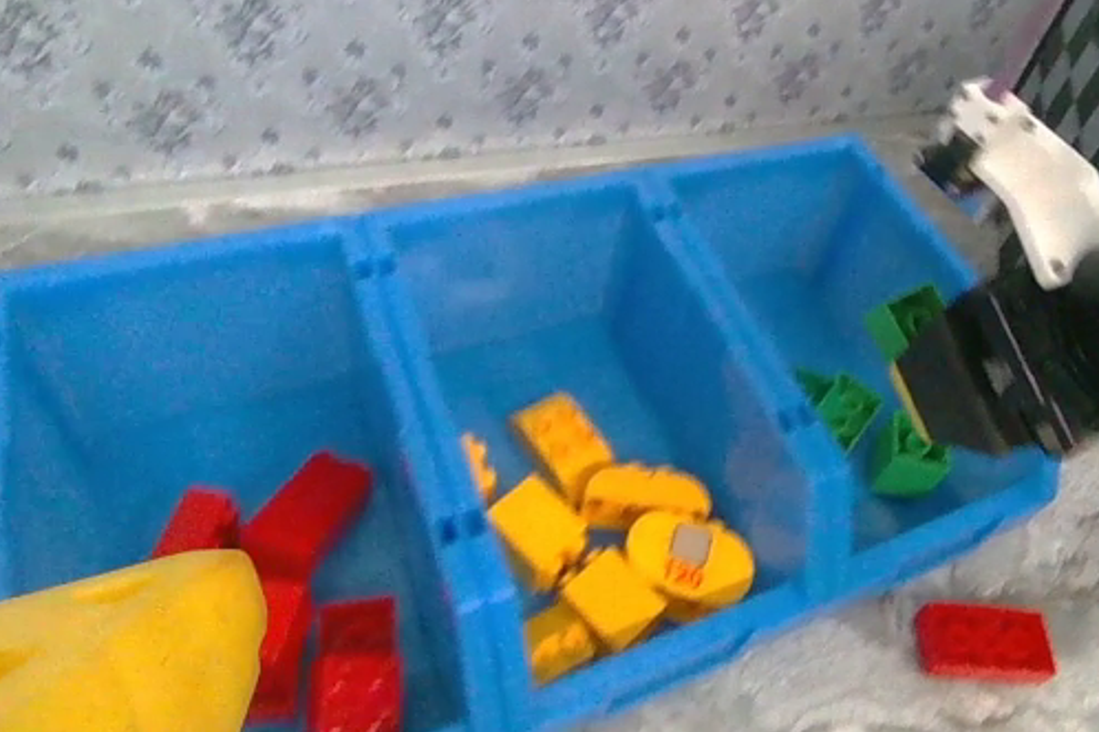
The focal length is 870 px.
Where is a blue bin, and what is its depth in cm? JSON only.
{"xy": [621, 192], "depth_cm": 46.9}
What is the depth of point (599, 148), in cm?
68.2
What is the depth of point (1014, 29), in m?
0.78
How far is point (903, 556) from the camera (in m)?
0.42
